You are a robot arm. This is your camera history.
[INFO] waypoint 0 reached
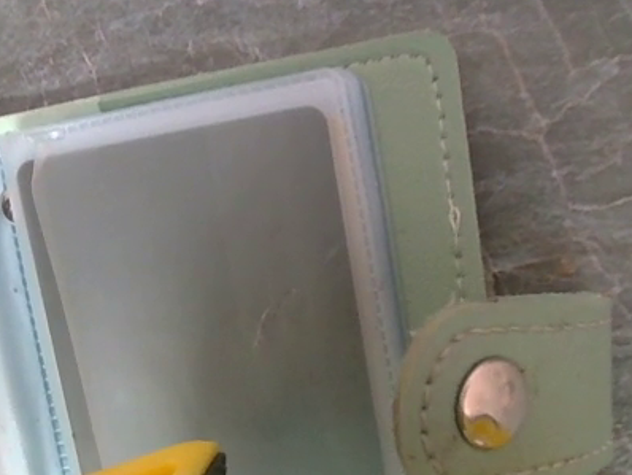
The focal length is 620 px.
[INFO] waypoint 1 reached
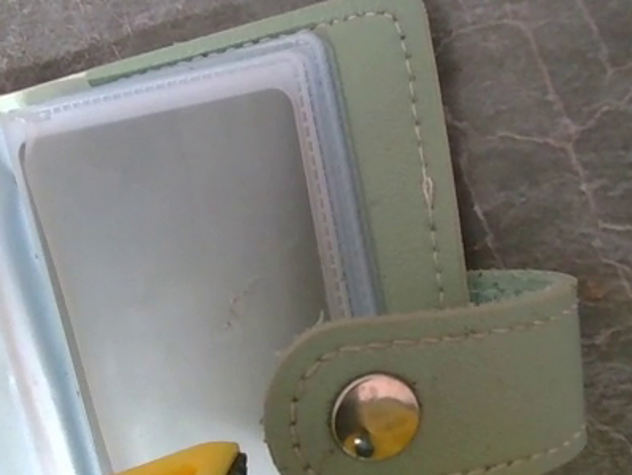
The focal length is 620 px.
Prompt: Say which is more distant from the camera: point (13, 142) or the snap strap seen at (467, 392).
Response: Point (13, 142)

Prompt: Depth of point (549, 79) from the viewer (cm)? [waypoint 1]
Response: About 8.2 cm

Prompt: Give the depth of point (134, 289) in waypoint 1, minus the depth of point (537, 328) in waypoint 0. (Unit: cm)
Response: 3.9 cm

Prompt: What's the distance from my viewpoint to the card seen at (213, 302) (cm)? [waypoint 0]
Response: About 10.0 cm

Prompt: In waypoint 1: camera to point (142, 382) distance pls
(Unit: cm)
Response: About 11.3 cm

